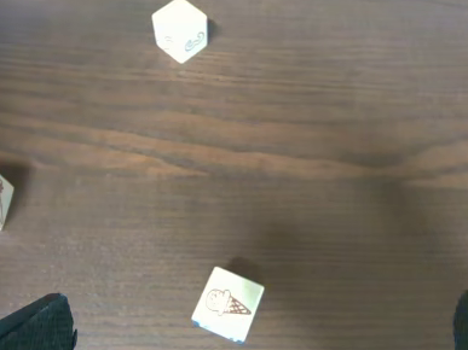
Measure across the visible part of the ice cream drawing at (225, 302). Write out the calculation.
Real span ≈ 1.8 cm
Edges: (206, 302), (241, 302)
Span in the image = 241 − 206 = 35 px
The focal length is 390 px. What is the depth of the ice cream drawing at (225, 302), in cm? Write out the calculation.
Depth = focal length × real span ÷ span in the image = 390 × 1.8 ÷ 35 = 20.1 cm
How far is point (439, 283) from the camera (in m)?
0.255
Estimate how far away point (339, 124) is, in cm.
30.0
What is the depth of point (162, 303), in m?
0.233
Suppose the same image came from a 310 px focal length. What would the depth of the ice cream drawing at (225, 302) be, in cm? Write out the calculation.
Depth = focal length × real span ÷ span in the image = 310 × 1.8 ÷ 35 = 15.9 cm
